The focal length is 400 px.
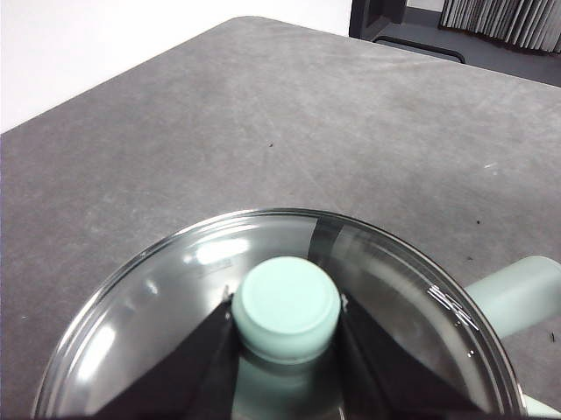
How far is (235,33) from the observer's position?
72.9 centimetres

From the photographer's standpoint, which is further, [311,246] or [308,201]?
[308,201]

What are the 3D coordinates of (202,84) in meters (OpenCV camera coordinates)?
(-0.124, -0.186, 0.587)

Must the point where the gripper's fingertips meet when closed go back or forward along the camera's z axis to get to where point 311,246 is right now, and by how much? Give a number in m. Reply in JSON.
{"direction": "forward", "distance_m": 0.068}

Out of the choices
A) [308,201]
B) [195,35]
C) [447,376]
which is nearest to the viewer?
[447,376]

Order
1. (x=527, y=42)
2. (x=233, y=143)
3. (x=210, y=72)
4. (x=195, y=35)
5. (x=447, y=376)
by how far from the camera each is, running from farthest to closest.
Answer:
(x=527, y=42) → (x=195, y=35) → (x=210, y=72) → (x=233, y=143) → (x=447, y=376)

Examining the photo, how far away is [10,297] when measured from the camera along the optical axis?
32.0 cm

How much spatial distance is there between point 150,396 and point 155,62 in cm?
64.7

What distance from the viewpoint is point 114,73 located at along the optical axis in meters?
0.595

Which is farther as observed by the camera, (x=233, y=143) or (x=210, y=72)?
(x=210, y=72)

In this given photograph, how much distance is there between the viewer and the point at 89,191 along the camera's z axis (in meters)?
0.412

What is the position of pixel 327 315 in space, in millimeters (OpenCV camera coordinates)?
(11, 28, 104)

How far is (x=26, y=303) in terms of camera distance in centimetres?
31.6

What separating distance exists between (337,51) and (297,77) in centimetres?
12.4

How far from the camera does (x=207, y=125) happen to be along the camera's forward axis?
0.510m

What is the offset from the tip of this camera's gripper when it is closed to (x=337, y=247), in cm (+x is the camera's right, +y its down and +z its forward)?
(2.3, -1.2, 6.7)

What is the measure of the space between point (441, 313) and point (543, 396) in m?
0.183

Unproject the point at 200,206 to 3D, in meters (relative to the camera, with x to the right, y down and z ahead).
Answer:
(-0.088, -0.004, 0.403)

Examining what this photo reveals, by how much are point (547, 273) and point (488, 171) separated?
28.5 cm

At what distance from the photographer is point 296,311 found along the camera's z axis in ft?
0.342

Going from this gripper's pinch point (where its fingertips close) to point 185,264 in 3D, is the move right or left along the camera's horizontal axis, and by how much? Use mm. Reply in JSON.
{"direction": "left", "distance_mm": 46}

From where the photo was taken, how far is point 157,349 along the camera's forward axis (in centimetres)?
16.4

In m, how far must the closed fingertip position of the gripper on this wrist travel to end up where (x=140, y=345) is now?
0.074

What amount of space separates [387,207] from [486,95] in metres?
0.314

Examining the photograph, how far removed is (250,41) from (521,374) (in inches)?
25.10

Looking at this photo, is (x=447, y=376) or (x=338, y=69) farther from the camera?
(x=338, y=69)

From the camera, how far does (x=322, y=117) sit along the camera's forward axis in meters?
0.536
